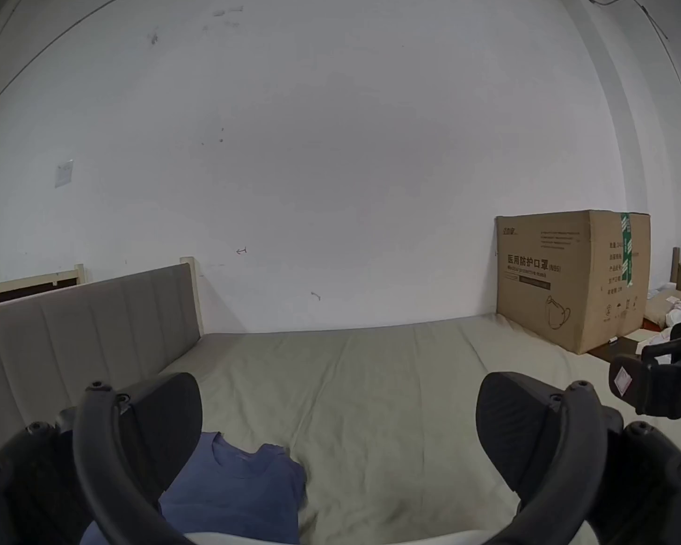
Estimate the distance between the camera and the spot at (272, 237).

116.4 cm.

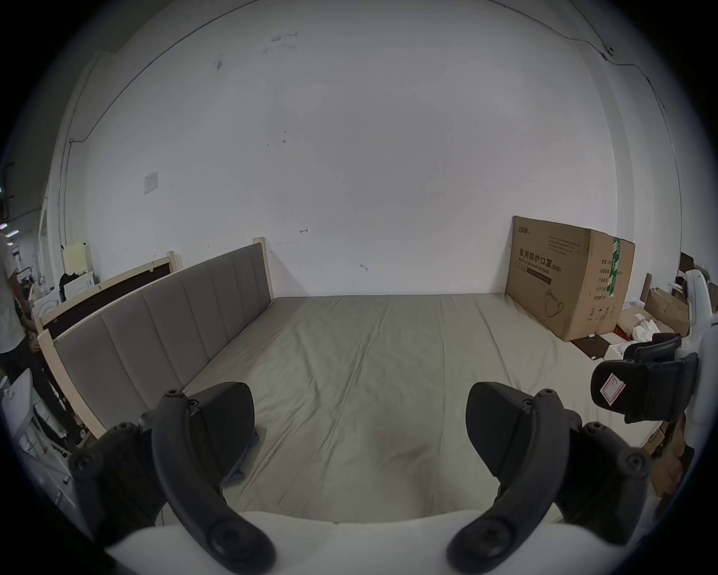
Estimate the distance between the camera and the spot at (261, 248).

112.8 cm.

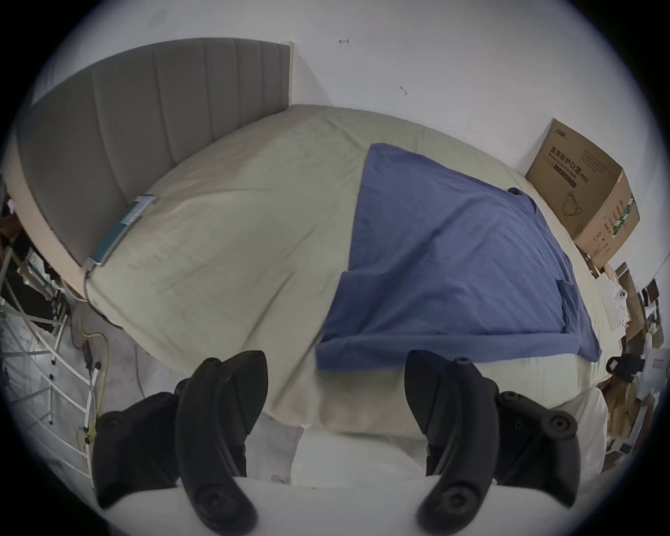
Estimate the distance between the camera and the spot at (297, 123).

54.4 cm.

